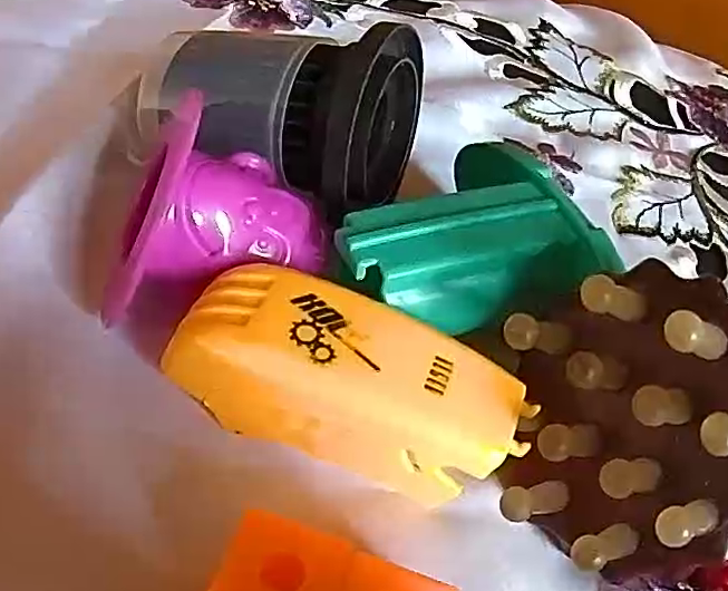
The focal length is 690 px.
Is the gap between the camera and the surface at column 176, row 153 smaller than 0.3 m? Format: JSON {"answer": true}
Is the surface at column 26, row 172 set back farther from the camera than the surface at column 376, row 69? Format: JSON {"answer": true}
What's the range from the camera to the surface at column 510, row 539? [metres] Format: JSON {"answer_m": 0.132}
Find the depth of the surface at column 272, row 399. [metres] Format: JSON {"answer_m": 0.124}
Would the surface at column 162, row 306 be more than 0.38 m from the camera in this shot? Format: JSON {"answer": false}
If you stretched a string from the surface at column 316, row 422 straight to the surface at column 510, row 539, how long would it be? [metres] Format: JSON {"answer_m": 0.047}
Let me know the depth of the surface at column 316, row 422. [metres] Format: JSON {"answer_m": 0.124}
